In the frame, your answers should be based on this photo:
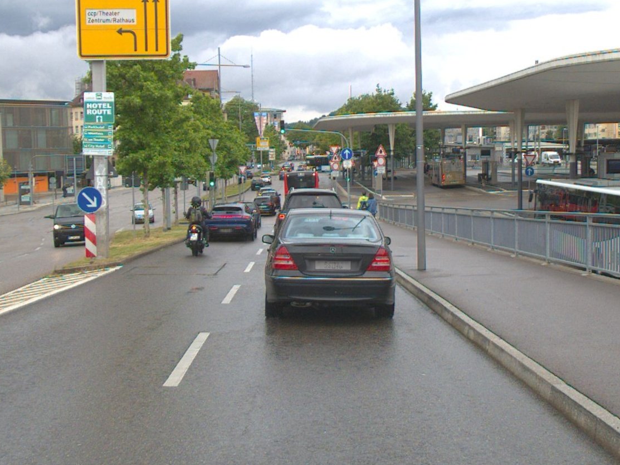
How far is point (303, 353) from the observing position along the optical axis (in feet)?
29.7

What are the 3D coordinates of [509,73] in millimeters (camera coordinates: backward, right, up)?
(-42975, 9643, 7296)

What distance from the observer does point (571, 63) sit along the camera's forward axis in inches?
1329

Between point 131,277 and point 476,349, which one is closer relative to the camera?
point 476,349

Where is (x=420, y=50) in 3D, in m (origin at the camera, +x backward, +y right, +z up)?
(-17.23, 2.14, 3.35)

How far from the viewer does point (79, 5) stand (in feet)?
73.1

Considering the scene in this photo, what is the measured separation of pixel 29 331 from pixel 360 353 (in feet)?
13.5

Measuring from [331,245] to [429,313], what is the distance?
7.13ft

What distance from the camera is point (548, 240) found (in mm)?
17717

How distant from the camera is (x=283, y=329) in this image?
10847 millimetres

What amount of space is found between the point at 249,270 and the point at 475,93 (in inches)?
1342

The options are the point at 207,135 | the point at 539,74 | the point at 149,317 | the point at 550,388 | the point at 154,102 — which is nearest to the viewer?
the point at 550,388

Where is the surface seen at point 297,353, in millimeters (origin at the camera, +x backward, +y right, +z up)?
(-9014, -122, -1152)

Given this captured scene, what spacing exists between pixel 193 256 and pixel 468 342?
14.5 metres

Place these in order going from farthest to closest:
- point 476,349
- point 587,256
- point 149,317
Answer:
point 587,256 → point 149,317 → point 476,349

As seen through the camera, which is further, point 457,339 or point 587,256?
point 587,256

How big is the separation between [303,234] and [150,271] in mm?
8965

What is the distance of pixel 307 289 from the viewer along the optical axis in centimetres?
1076

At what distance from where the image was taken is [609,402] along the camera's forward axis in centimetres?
613

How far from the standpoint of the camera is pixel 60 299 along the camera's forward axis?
13.9m

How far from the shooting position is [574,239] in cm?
1608

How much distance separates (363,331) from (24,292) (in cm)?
781
